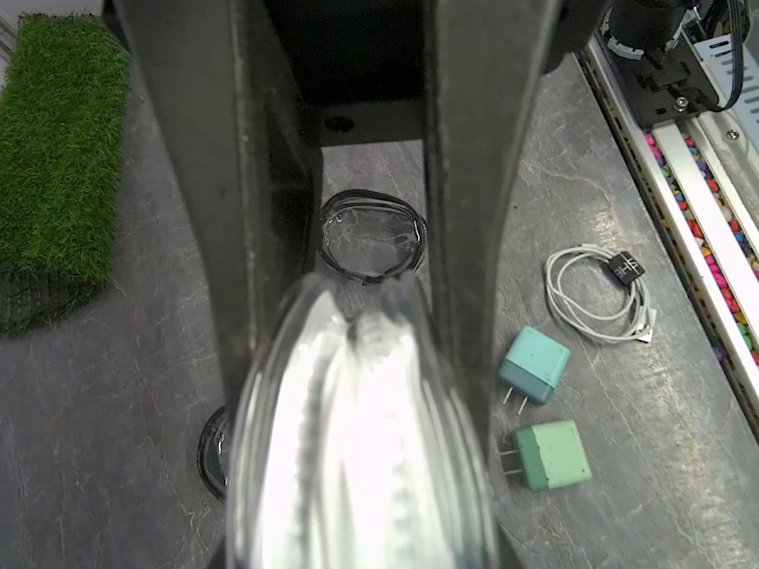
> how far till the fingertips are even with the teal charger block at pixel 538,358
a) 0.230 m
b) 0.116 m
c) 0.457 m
a)
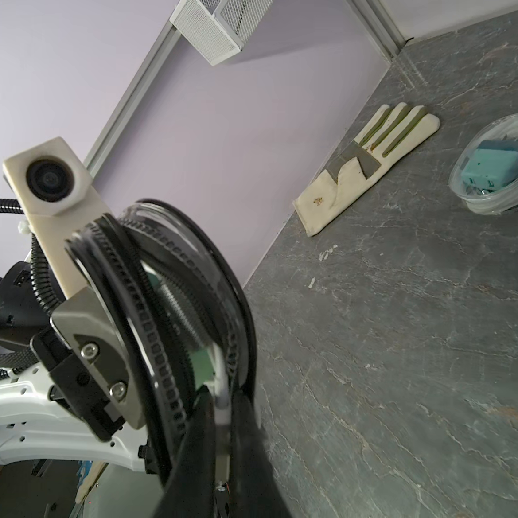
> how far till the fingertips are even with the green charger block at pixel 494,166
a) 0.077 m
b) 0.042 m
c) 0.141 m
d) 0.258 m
d)
